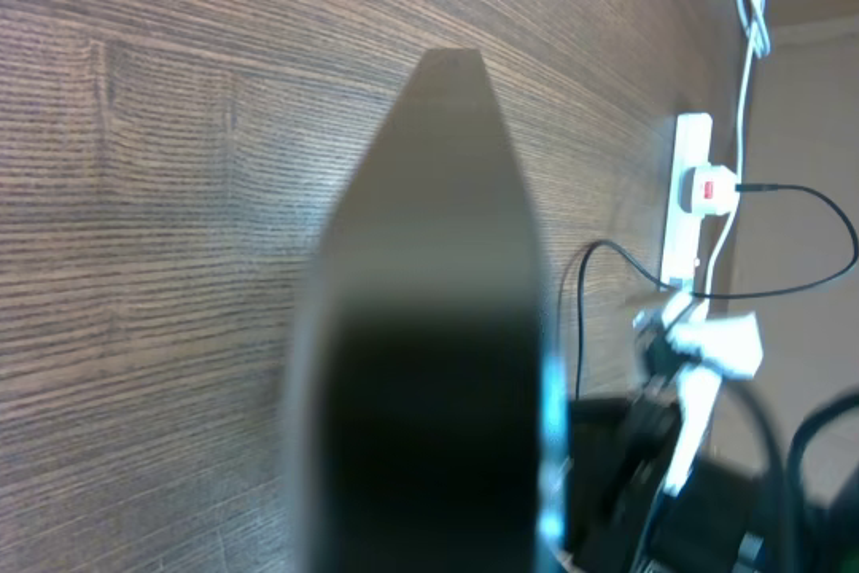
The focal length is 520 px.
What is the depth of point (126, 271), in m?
0.149
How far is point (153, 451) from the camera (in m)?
0.161
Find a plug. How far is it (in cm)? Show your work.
Pixel: (713, 198)
Edges: (714, 166), (714, 214)
Size in the image = 214 - 166 = 48 px
Real size ≈ 4.7 cm
Distance = focal length × real size / size in the image = 520 × 4.7 / 48 = 50.9 cm
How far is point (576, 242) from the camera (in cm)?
38.1
